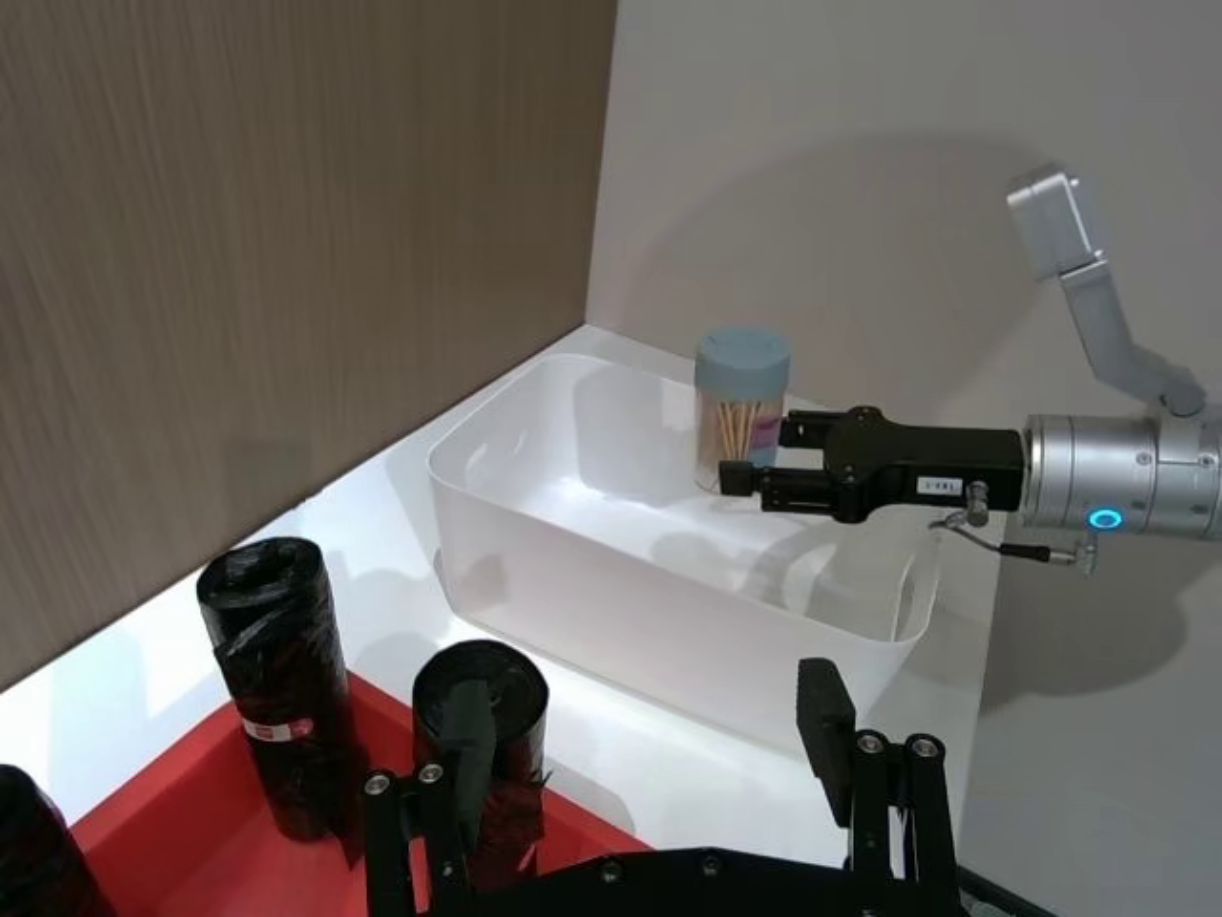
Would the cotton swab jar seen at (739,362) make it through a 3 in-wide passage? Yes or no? yes
